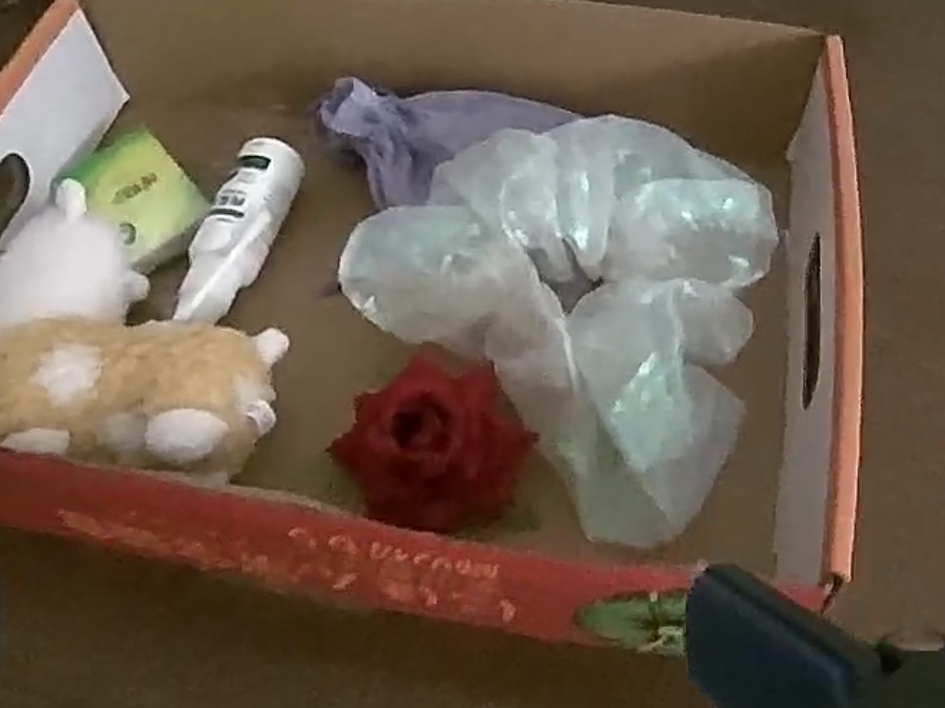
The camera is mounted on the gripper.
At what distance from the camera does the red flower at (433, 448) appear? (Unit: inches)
12.9 inches
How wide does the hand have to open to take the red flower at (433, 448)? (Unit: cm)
5.3 centimeters
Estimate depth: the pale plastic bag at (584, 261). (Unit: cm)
34.1 centimeters
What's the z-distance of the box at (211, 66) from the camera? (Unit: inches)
18.5 inches
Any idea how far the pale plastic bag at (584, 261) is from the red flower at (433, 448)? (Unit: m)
0.079 meters
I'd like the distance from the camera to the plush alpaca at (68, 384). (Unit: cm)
33.5 centimeters
